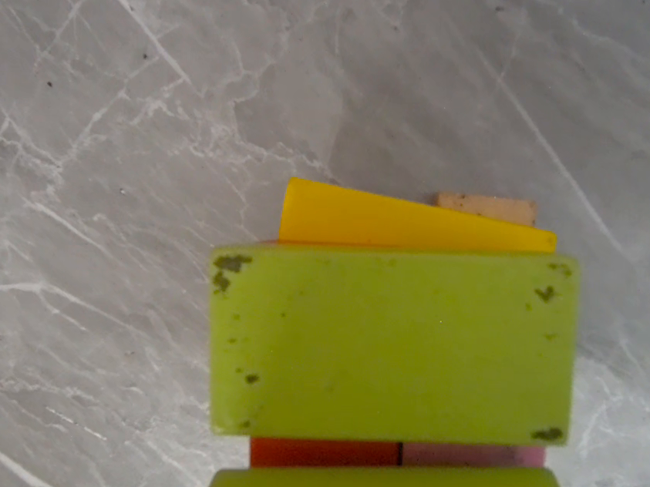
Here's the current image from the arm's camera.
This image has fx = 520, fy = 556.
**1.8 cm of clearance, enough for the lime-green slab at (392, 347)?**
no

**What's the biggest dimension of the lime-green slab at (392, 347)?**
around 5.9 cm

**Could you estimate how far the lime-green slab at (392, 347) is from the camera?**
around 8.5 cm

